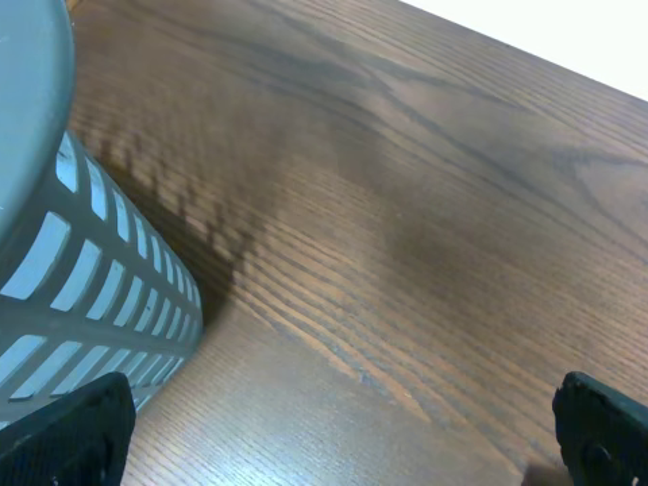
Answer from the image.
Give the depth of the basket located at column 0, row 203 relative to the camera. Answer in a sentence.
Measured from the camera, the basket located at column 0, row 203 is 10.3 centimeters away.
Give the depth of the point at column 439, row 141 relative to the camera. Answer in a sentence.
Measured from the camera, the point at column 439, row 141 is 39.5 centimeters away.
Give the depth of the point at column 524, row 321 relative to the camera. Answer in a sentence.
Measured from the camera, the point at column 524, row 321 is 33.7 centimeters away.
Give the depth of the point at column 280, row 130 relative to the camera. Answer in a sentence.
Measured from the camera, the point at column 280, row 130 is 40.9 centimeters away.
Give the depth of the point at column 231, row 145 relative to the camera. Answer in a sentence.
Measured from the camera, the point at column 231, row 145 is 40.7 centimeters away.
